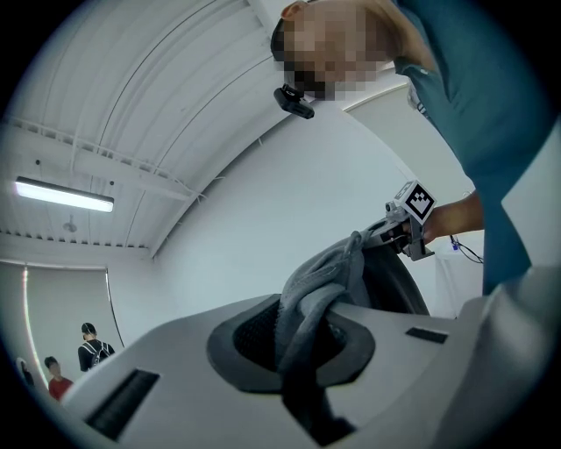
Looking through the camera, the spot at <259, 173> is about 4.4 ft away.
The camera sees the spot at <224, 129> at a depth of 4.0 ft.
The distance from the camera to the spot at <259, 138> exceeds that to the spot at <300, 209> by 0.8 ft.
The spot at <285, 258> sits 3.8 ft from the camera.
